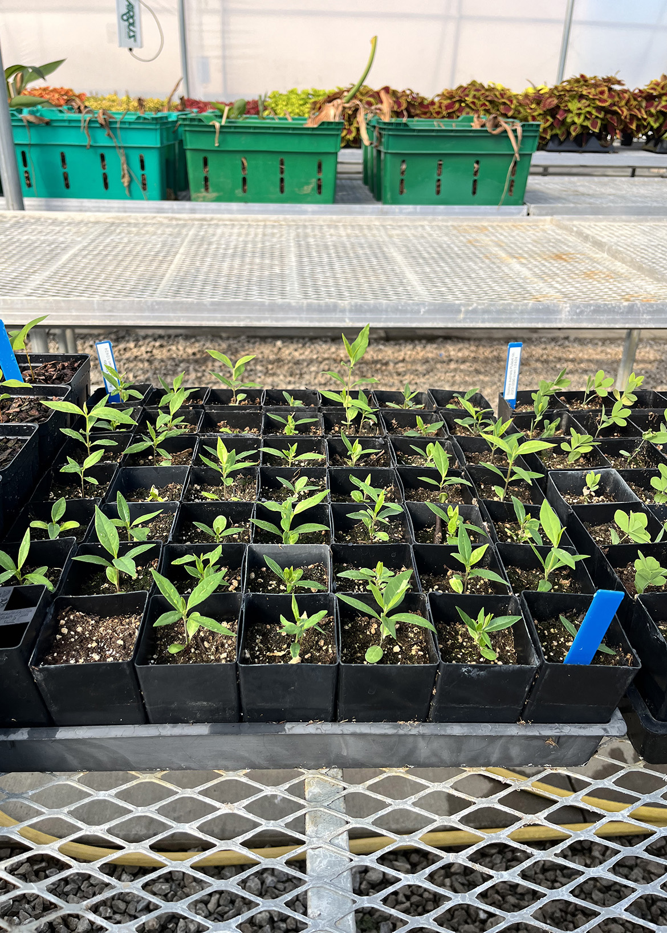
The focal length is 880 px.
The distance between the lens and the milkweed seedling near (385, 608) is 670mm.
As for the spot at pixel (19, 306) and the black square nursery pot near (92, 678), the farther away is the spot at pixel (19, 306).
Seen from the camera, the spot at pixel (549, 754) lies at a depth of 681mm.
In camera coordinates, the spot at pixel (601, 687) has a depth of 653mm.
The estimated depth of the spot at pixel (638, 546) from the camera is 769mm.
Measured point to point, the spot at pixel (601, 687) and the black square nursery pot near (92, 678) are 375mm apart.
